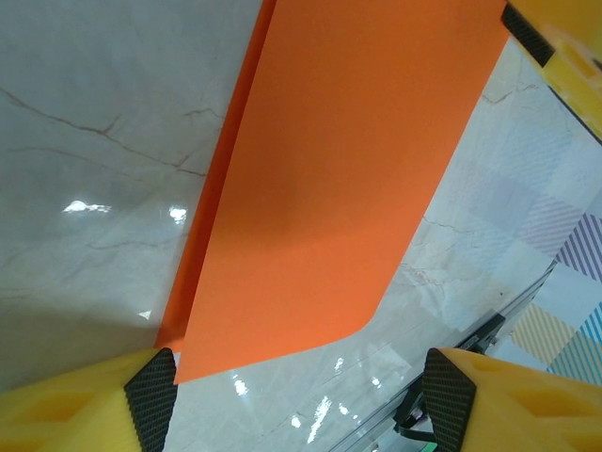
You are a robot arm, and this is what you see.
Question: Need the closer of the surface at [45, 418] and the surface at [220, 240] to the camera. Answer in a sentence.
Answer: Pretty sure it's the surface at [45, 418].

Question: Nearer to camera: the surface at [210, 363], or the surface at [472, 153]? Answer in a sentence.
Answer: Pretty sure it's the surface at [210, 363].

Question: Checking: how far is the surface at [317, 44] from my camera right now, in inches? Round it. Tell me briefly.
Answer: Maybe 3in.

